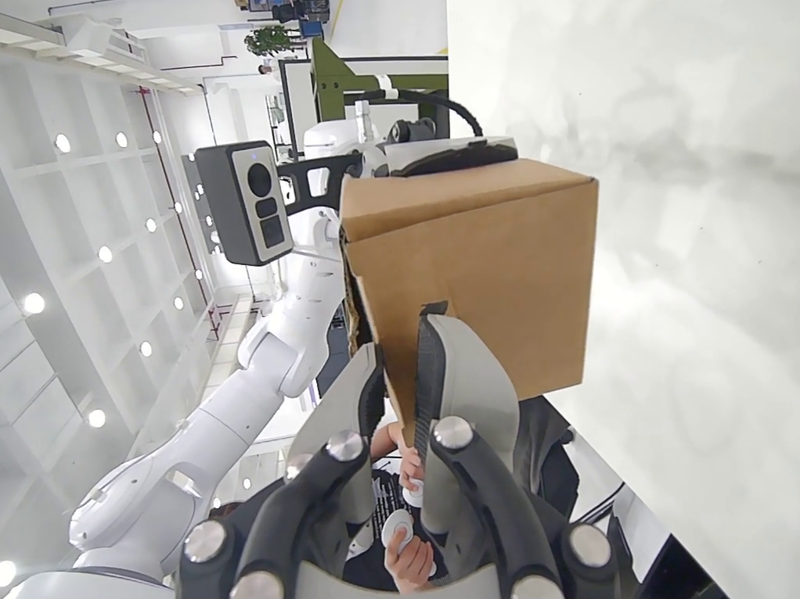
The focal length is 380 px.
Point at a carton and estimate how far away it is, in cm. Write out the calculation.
Location: (488, 274)
Endpoints: (364, 306), (591, 279)
Span in pixels = sqrt((591 - 364)**2 + (306 - 279)**2) = 229 px
Physical span ~ 8.7 cm
Depth = focal length * physical span / span in pixels = 380 * 8.7 / 229 = 14.4 cm
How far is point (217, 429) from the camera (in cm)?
49.3
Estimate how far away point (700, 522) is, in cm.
25.5
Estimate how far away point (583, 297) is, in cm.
14.5
